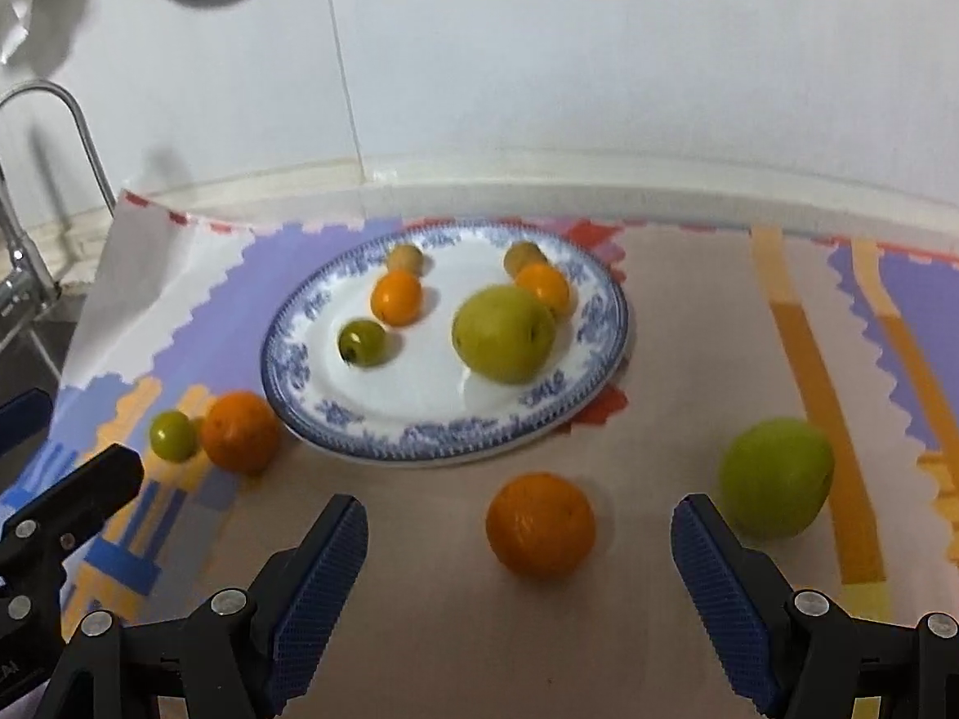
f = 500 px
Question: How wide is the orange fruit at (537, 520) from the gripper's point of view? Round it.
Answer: ~0.04 metres.

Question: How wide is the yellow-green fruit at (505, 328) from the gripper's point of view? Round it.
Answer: ~0.05 metres.

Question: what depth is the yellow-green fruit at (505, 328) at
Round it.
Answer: ~0.24 metres.

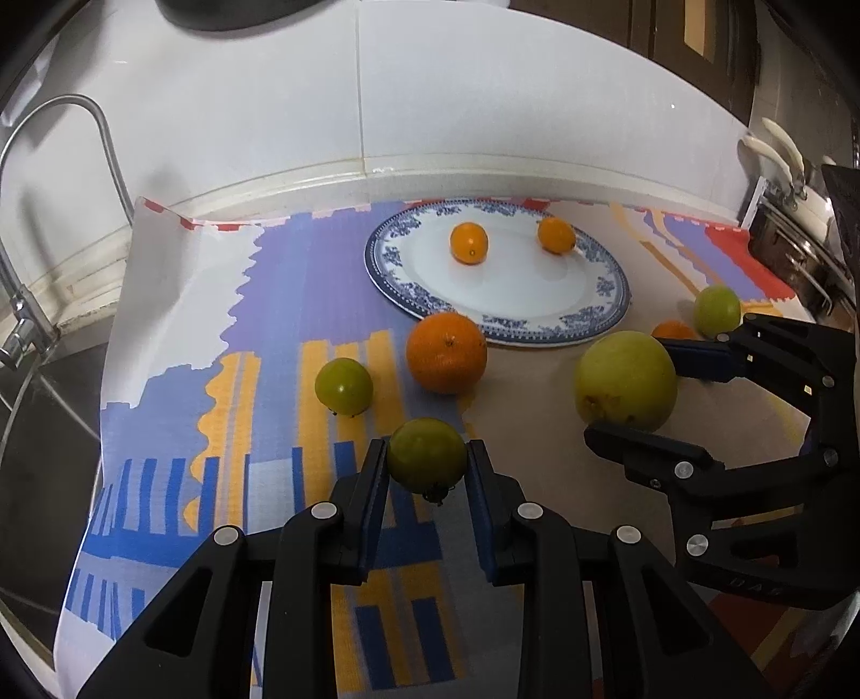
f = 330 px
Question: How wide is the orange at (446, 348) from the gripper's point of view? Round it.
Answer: ~0.04 metres.

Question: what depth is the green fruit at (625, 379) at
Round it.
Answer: ~0.11 metres.

